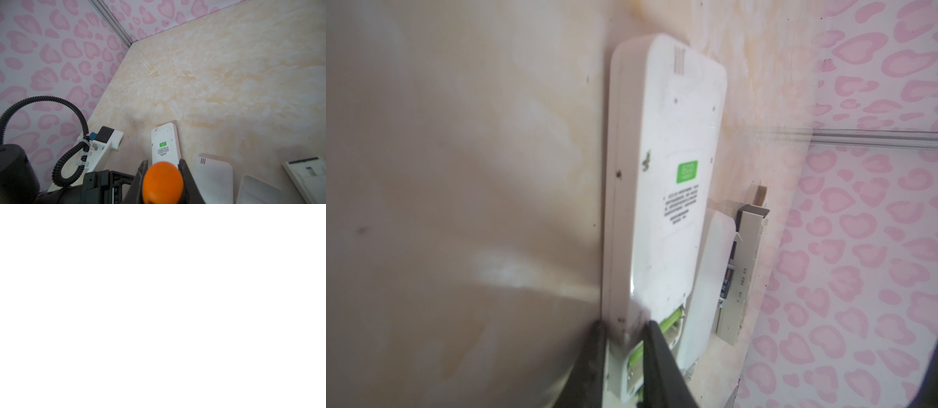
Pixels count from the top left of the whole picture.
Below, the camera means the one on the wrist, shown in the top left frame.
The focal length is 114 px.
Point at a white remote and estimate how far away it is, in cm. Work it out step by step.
Position in the image: (164, 141)
Edge pixels: (151, 146), (179, 144)
Span in the image = √((179 - 151)² + (146 - 144)²) = 28 px
Physical span ≈ 5.7 cm
Distance = focal length × physical span / span in the image = 114 × 5.7 / 28 = 23.2 cm
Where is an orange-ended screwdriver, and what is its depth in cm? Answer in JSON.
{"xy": [162, 182], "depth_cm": 6.4}
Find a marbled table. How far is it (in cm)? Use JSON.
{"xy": [220, 79], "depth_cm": 24.2}
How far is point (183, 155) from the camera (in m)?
0.210
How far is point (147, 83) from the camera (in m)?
0.371
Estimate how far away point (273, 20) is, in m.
0.242
